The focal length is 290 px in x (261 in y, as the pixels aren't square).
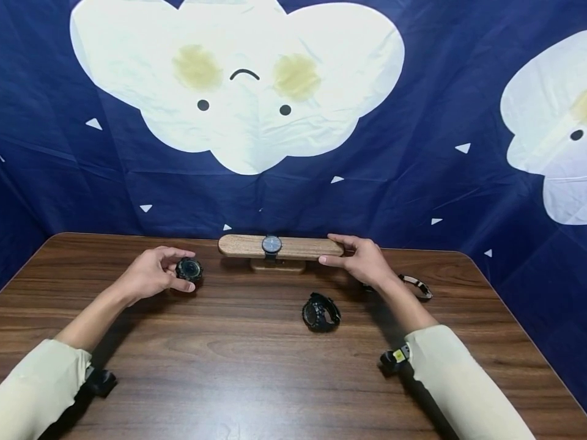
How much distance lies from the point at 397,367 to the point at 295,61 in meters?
0.53

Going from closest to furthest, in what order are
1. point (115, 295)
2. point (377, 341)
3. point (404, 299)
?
1. point (115, 295)
2. point (404, 299)
3. point (377, 341)

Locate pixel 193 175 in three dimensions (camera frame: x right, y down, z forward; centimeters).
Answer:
(-19.2, -9.6, 54.1)

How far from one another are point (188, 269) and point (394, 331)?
0.41 m

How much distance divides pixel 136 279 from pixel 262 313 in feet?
0.78

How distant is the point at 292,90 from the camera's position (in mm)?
446

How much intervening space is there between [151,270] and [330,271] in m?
0.37

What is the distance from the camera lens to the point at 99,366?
43.2cm

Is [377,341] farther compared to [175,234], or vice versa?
[175,234]

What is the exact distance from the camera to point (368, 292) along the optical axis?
0.63 metres

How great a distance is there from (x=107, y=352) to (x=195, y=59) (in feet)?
1.72

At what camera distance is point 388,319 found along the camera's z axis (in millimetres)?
577

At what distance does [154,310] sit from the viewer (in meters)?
0.52

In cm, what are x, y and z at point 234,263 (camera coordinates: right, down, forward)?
(-13.2, 10.7, 63.4)

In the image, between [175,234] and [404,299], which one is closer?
[404,299]

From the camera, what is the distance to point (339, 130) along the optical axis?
0.48m

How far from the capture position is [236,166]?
539mm

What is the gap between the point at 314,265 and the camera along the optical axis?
0.66m

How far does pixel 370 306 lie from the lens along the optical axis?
0.60m

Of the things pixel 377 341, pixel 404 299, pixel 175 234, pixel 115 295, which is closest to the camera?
pixel 115 295

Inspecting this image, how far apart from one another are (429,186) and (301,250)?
297mm

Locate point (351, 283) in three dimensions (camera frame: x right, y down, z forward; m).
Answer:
(0.125, 0.154, 0.638)

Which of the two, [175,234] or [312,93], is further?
[175,234]
